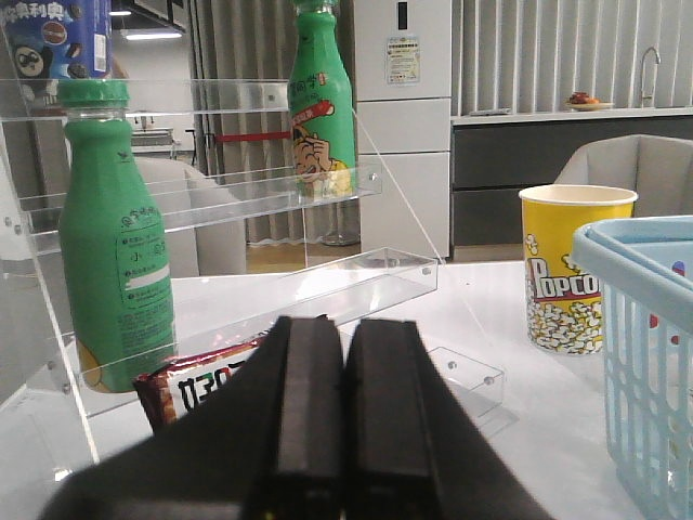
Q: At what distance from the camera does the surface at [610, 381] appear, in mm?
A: Its depth is about 392 millimeters.
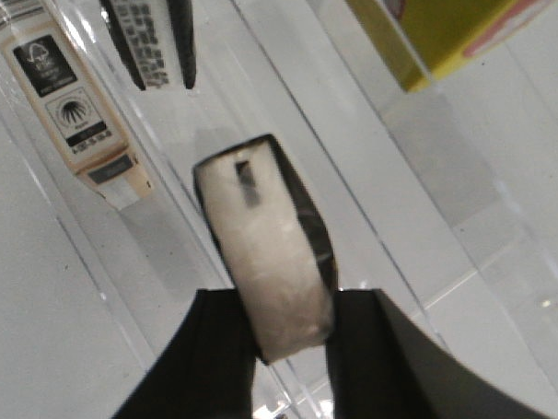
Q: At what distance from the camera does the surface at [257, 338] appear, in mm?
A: Its depth is about 99 millimeters.
